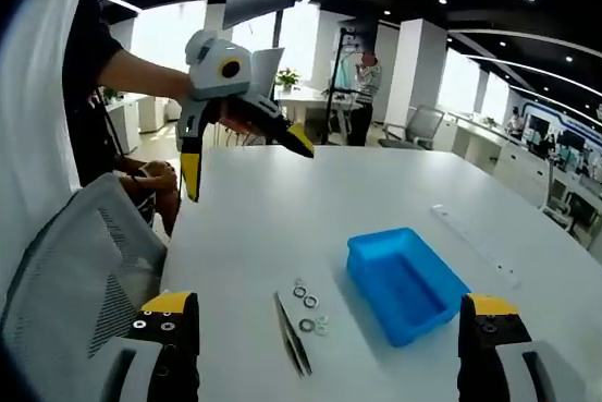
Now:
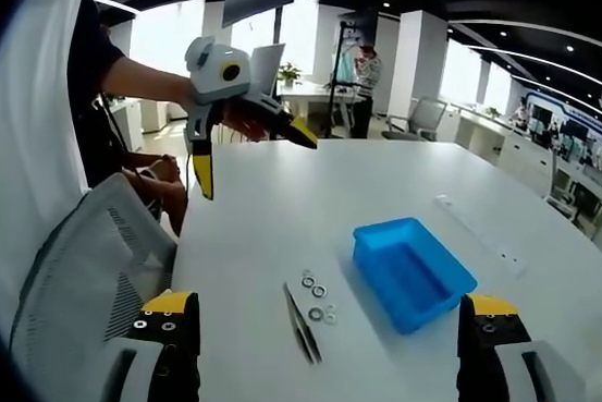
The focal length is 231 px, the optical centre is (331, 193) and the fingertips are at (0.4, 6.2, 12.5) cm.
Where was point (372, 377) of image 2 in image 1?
[364, 389]
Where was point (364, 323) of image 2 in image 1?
[356, 334]
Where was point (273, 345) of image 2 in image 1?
[264, 355]
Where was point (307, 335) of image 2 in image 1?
[298, 346]
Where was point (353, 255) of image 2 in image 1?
[346, 265]
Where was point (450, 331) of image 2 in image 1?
[445, 343]
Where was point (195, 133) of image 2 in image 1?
[186, 129]
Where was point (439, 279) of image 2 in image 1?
[434, 291]
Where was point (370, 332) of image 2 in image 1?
[362, 344]
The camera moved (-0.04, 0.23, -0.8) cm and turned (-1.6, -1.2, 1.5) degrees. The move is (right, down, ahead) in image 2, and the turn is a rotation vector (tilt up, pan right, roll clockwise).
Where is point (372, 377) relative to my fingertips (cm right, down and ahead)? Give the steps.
Same point in image 1: (364, 389)
Lens distortion: too large to triangulate
Depth: about 19.0 cm
Right of the camera: about 4.6 cm
Down from the camera: about 20.1 cm
From the fingertips = (right, down, depth) - fingertips = (4.6, 20.1, 19.0) - (0.4, 6.2, 12.5) = (4.2, 13.9, 6.5) cm
If I closed now, would that point be between the fingertips? no
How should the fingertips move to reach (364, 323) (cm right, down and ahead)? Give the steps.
Same point in image 1: (356, 334)
Lens distortion: too large to triangulate
Depth: about 25.5 cm
Right of the camera: about 4.1 cm
Down from the camera: about 16.2 cm
From the fingertips = (right, down, depth) - fingertips = (4.1, 16.2, 25.5) - (0.4, 6.2, 12.5) = (3.7, 10.0, 13.0) cm
If I closed now, would that point be between the fingertips? no
